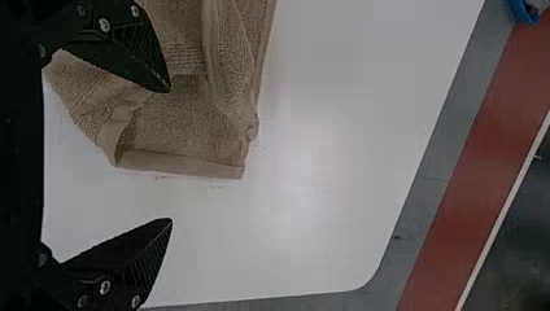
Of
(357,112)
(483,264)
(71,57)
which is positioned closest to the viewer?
(71,57)

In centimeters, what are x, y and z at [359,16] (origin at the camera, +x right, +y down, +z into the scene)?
(8.0, -13.7, 27.6)

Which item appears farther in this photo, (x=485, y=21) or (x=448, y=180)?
(x=448, y=180)

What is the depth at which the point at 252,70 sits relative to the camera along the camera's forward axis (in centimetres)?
23.7

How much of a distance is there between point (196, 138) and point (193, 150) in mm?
12

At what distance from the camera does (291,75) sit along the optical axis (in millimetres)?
265

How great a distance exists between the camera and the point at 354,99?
303 millimetres

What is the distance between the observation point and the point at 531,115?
2.023 metres

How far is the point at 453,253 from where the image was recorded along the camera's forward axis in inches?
83.46

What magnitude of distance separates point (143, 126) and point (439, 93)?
34.1 centimetres

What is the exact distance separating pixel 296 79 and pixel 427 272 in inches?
89.52

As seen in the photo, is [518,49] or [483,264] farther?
[483,264]

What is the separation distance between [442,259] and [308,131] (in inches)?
90.76

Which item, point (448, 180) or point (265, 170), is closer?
point (265, 170)

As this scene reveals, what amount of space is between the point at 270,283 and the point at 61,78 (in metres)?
0.284

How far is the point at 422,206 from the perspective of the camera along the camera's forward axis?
1765 mm

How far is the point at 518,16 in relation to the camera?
1.577 meters

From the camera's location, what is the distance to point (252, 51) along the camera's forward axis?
23.7 cm

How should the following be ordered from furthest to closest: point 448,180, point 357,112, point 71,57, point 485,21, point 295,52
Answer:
point 448,180 > point 485,21 > point 357,112 > point 295,52 > point 71,57

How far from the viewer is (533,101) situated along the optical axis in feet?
6.479

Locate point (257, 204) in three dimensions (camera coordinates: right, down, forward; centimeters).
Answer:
(-2.2, 5.1, 29.1)

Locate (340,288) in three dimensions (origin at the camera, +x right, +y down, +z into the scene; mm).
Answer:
(85, 186, 388)

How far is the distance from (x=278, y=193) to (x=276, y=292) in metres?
0.133
